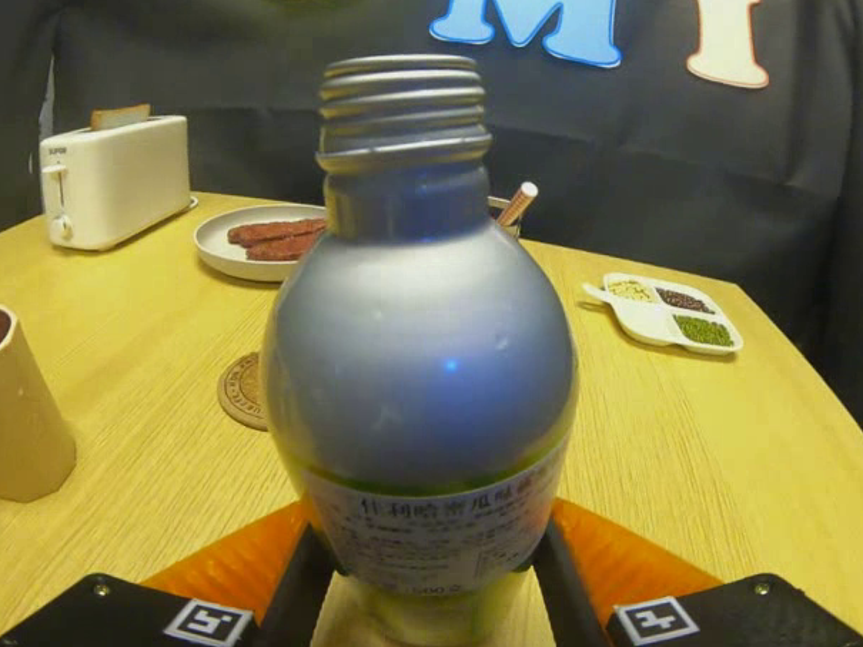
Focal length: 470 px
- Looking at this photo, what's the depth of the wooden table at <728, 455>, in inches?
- 11.1 in
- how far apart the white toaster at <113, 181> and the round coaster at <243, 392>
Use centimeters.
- 40.1 cm
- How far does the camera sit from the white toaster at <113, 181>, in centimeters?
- 44.9 cm
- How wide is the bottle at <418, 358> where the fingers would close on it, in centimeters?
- 5.5 cm
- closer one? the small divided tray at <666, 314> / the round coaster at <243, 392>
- the round coaster
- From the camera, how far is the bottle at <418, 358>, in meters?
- 0.071 m
